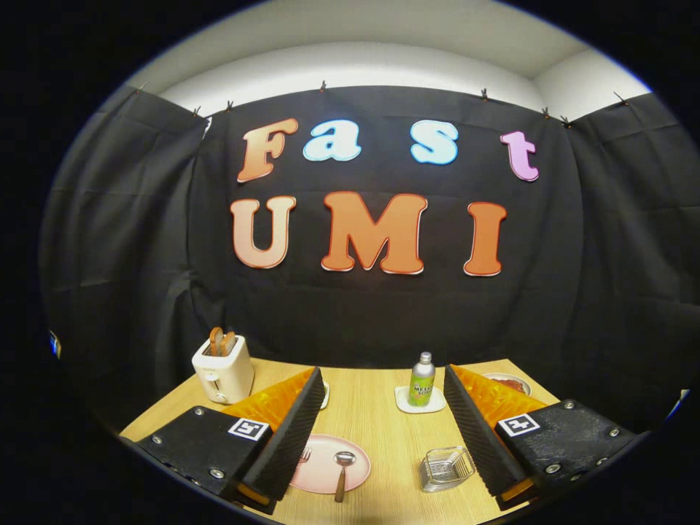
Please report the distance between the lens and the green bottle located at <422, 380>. Around 47.4 centimetres
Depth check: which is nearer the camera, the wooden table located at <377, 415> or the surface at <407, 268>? The wooden table located at <377, 415>
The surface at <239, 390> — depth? Around 49.4 centimetres
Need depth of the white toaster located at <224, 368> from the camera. Around 46.0 centimetres
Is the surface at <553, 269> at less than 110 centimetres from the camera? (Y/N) Y
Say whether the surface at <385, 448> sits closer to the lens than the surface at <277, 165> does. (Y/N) Y
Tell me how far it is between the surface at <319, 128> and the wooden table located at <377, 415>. Around 106.2 centimetres
